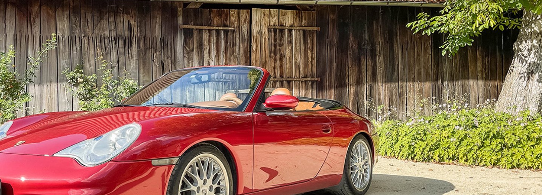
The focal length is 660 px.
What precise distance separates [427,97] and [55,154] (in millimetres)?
10060

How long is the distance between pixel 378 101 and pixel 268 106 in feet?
25.9

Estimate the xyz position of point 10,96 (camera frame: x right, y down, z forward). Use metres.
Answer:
(-3.71, -0.02, 9.23)

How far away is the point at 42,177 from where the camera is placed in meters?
3.64

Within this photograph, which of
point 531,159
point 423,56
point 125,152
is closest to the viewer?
point 125,152

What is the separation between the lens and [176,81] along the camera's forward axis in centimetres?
537

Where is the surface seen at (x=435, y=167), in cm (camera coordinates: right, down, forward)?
(218, 93, 886)

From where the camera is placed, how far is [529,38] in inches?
444

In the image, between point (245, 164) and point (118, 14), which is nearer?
point (245, 164)

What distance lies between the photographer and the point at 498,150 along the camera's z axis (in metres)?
8.88

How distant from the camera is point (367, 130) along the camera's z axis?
20.9ft

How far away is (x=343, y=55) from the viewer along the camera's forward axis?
1232 cm

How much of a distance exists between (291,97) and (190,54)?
263 inches

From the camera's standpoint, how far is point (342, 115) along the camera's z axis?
237 inches

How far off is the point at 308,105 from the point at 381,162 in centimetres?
368

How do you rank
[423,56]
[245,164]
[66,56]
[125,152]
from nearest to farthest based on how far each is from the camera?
[125,152]
[245,164]
[66,56]
[423,56]

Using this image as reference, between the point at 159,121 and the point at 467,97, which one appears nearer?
the point at 159,121

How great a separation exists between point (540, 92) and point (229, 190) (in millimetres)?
8254

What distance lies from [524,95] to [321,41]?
3570mm

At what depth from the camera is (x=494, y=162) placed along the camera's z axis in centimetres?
885

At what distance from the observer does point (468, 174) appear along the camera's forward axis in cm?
808

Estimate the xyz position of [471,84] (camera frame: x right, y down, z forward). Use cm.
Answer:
(395, -26, 1320)

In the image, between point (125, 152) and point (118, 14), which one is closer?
point (125, 152)
